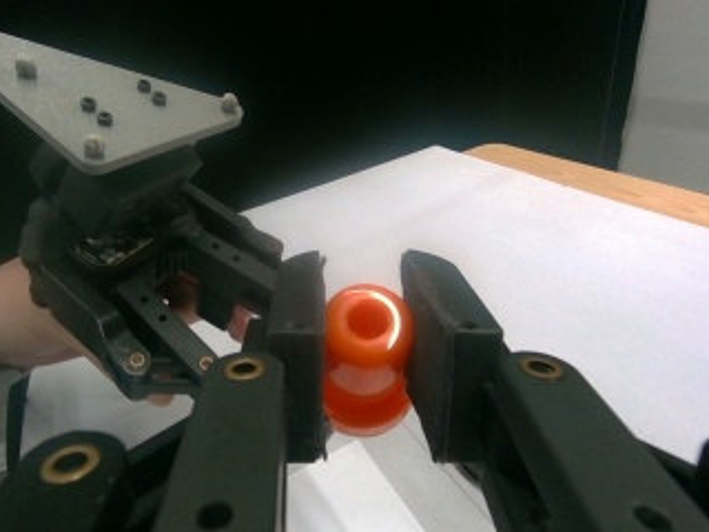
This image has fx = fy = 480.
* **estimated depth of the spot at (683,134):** 57.7in
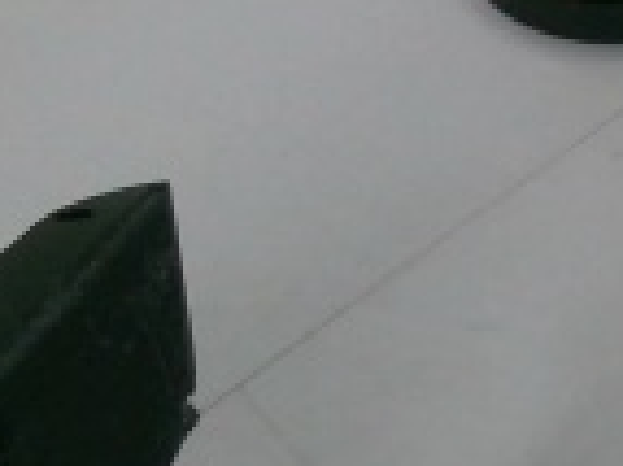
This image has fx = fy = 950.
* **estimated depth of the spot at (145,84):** 9.0in
